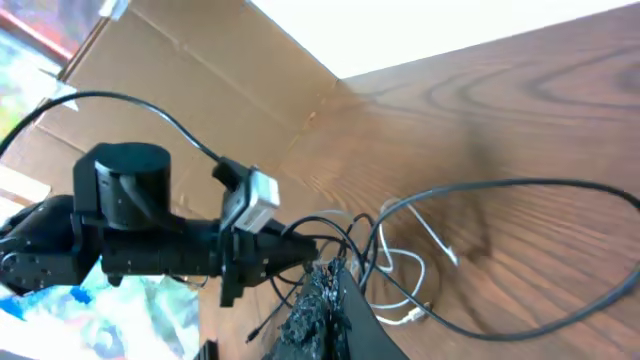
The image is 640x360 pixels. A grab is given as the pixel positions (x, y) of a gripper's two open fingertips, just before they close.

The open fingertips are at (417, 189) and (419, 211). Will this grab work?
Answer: Yes

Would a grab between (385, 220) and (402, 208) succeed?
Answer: No

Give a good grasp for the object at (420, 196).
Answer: [[394, 198], [411, 219]]

